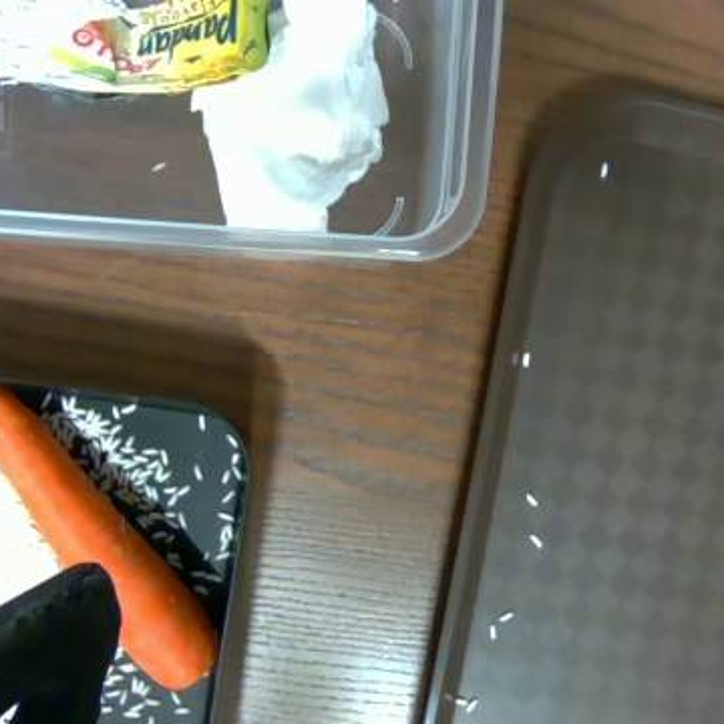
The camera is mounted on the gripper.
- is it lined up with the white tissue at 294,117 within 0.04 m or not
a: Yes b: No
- b
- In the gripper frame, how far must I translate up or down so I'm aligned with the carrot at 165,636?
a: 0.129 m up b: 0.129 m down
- b
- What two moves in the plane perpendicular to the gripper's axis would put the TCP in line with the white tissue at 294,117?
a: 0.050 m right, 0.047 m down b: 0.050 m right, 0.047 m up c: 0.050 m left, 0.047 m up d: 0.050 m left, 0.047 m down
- c
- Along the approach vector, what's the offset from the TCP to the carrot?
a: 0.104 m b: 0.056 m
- a
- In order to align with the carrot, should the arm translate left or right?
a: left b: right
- a
